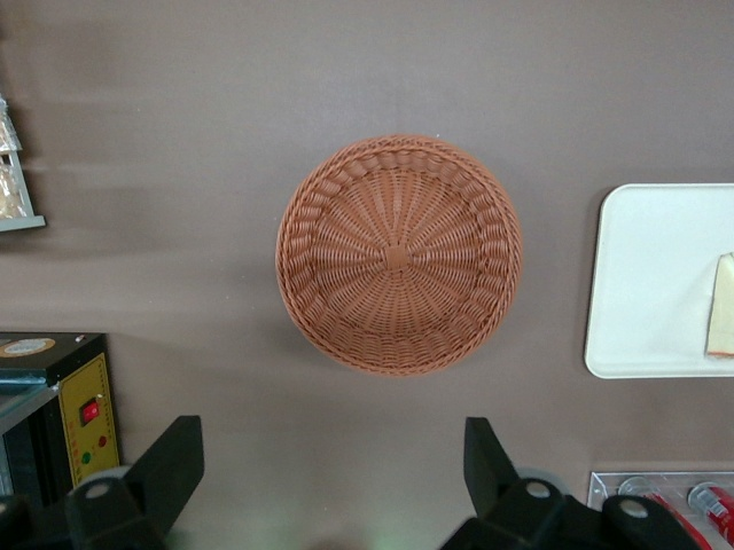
**Question:** Q: distance between the surface at (217, 409) and the surface at (545, 25)?
**Answer:** 65.5 centimeters

**Question:** Next, the distance between the surface at (547, 320) and the surface at (137, 415).
**Answer:** 59.4 centimeters

**Question:** If I drew a straight line from the surface at (351, 447) to the surface at (69, 42), how long would it be?
**Answer:** 63.1 centimeters

**Question:** The surface at (51, 336) closer than 100 centimeters to the lens? (Y/N)
**Answer:** Y

**Question:** Is the surface at (217, 409) less than 100 centimeters away from where the picture was taken? (Y/N)
**Answer:** Y

**Question:** Where along the depth axis is the surface at (137, 415), counting from the camera?
**Answer:** 63.5 centimeters

**Question:** How far into the scene is the surface at (547, 320), counting from the camera?
**Answer:** 60.6 centimeters

